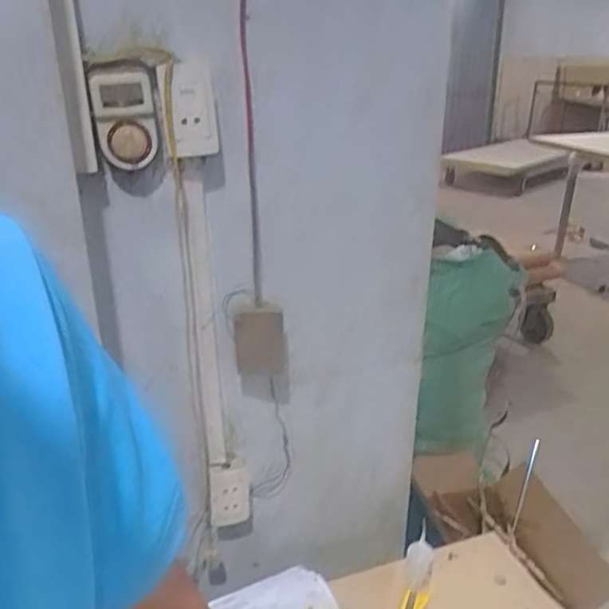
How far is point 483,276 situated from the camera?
1.618 meters

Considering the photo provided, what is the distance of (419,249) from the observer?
98.0 centimetres

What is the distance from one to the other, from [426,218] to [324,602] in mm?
676

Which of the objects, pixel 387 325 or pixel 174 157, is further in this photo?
pixel 387 325

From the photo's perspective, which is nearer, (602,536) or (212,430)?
(212,430)

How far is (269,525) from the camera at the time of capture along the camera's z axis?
1199 mm

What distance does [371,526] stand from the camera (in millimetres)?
1279

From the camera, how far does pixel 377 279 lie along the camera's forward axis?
42.15 inches

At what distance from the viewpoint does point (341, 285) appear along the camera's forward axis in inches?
44.99

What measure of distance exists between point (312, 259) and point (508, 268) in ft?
2.319

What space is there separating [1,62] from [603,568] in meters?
1.572

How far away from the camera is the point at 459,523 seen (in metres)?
1.609

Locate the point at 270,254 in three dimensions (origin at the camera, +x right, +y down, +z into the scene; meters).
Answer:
(-0.069, -0.101, 1.202)

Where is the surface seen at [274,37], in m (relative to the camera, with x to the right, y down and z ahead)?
(-0.046, -0.408, 0.906)

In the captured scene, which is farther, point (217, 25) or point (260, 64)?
point (260, 64)

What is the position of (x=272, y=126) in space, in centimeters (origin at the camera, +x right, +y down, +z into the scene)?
(-5.8, -31.8, 105.8)

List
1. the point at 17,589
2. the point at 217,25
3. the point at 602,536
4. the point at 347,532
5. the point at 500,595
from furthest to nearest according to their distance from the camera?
the point at 602,536 > the point at 347,532 > the point at 500,595 > the point at 217,25 > the point at 17,589

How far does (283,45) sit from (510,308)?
1.038 meters

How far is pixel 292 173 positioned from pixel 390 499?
71.9 centimetres

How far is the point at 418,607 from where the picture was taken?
1.032 m

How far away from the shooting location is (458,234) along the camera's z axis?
6.120 ft

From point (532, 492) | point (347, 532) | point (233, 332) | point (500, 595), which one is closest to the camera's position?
point (233, 332)

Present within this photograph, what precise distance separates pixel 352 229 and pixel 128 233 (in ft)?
1.283
